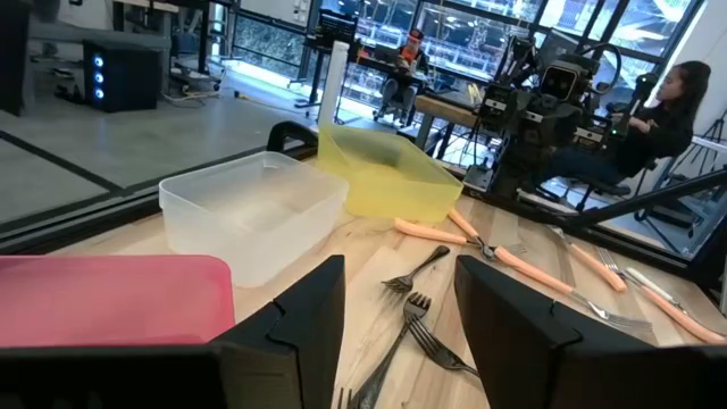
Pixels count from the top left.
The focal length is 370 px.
forward fingertip travel left to the dark fork near column 400, row 284: 0.26m.
Up/down to aim the gripper at the dark fork near column 400, row 284 (camera frame): Down.
